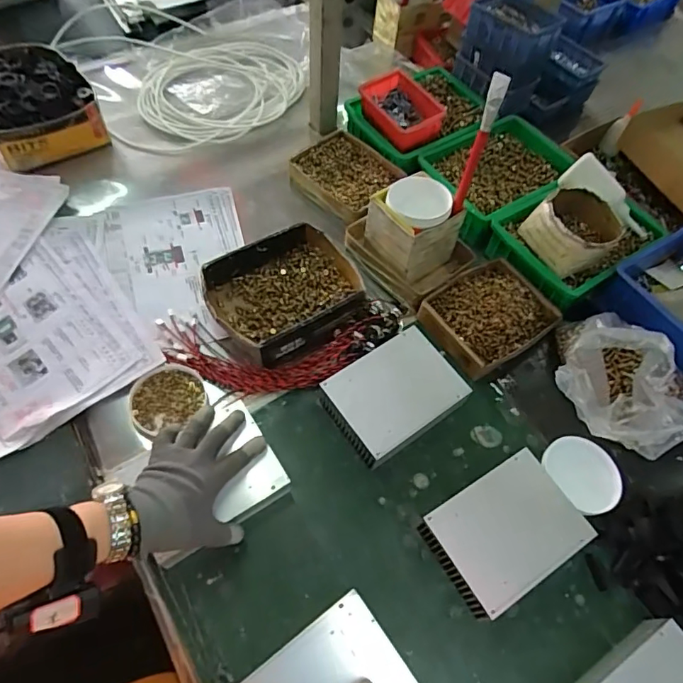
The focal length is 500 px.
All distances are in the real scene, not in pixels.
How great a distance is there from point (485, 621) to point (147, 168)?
91.5 centimetres

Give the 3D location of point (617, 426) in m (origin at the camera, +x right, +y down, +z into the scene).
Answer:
(0.302, 0.093, 0.547)

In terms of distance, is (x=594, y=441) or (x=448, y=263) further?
(x=448, y=263)

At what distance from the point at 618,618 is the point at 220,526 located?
0.46 metres

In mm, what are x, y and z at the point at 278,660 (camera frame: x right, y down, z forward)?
(-62, 313, 492)

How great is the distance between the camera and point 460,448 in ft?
2.16

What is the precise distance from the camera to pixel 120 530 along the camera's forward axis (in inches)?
18.18

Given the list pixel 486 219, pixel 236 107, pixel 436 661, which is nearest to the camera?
pixel 436 661

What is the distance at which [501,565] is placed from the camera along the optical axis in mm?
546

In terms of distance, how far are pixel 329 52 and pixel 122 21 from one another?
632mm

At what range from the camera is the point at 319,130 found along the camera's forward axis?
96.7 centimetres

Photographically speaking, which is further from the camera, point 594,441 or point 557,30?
point 557,30

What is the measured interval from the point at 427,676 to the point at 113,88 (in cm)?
124.9

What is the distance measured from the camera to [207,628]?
1.768 feet

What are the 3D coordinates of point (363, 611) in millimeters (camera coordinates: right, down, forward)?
(22, 278, 516)

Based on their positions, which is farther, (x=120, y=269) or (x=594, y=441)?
(x=120, y=269)

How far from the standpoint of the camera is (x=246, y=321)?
748 millimetres

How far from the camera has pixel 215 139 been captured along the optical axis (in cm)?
96.9

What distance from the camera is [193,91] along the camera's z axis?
104.0 centimetres

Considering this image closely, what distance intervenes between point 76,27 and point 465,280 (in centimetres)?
107.6

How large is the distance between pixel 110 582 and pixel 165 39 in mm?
1141

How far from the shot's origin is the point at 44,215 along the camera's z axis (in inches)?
32.86

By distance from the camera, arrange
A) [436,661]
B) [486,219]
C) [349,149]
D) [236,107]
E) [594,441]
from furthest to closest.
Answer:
1. [236,107]
2. [349,149]
3. [486,219]
4. [594,441]
5. [436,661]
